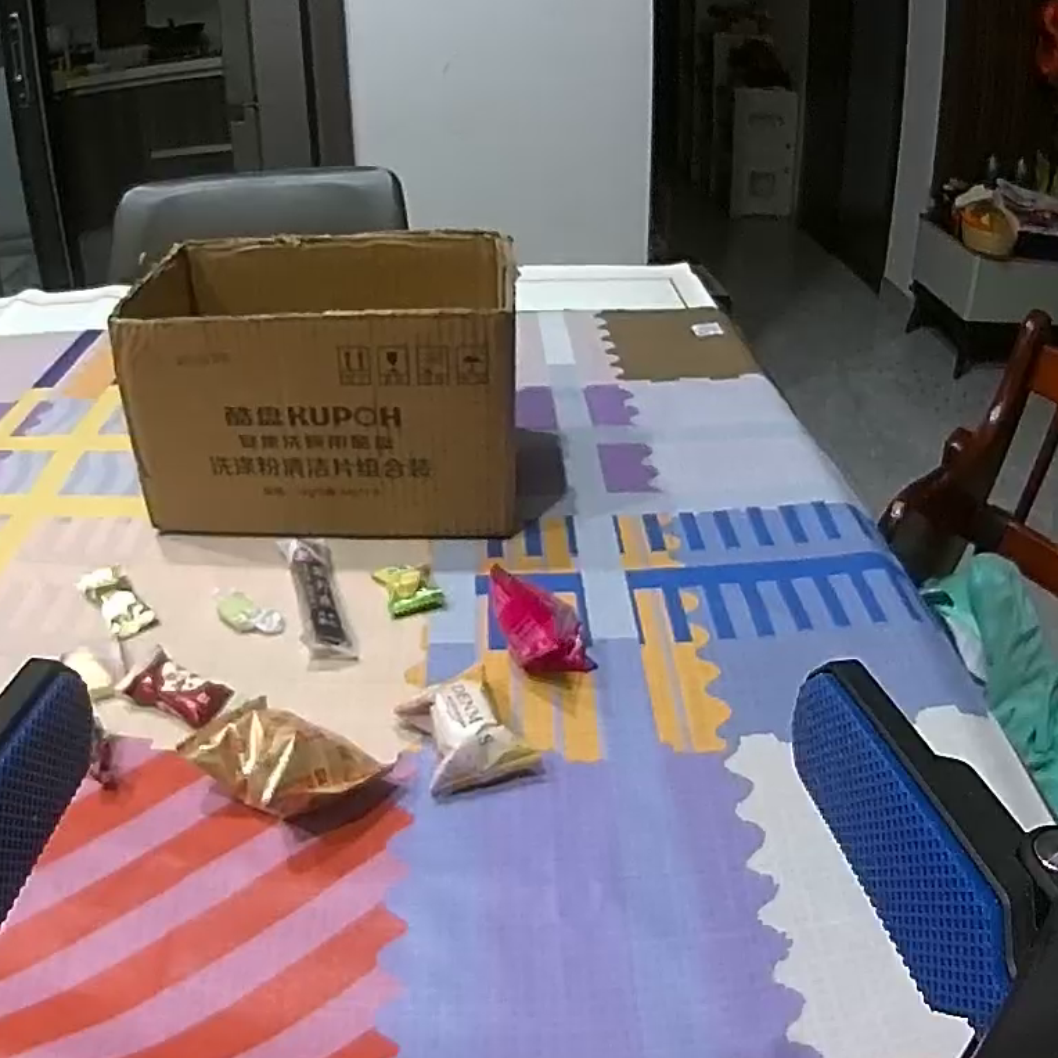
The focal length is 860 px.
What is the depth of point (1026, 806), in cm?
30.6
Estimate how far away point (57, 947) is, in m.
0.28
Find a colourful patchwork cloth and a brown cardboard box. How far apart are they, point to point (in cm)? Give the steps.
Colourful patchwork cloth: pixel (634, 942), depth: about 28.1 cm
Brown cardboard box: pixel (303, 385), depth: about 46.9 cm
Difference across the image: about 26.8 cm
Depth difference = 46.9 - 28.1 = 18.8 cm
Distance = sqrt(difference across the image^2 + depth difference^2) = sqrt(26.8^2 + 18.8^2) = 32.7 cm
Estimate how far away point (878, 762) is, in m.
0.08
